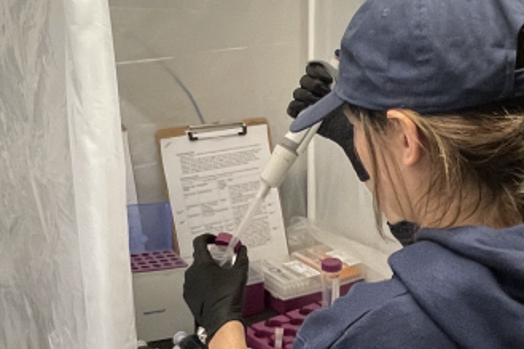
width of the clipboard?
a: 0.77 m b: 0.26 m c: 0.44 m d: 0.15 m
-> b
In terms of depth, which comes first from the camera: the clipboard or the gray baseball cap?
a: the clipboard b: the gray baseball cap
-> b
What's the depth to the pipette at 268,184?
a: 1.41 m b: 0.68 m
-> a
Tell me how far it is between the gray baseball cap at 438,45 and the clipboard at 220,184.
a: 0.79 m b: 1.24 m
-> a
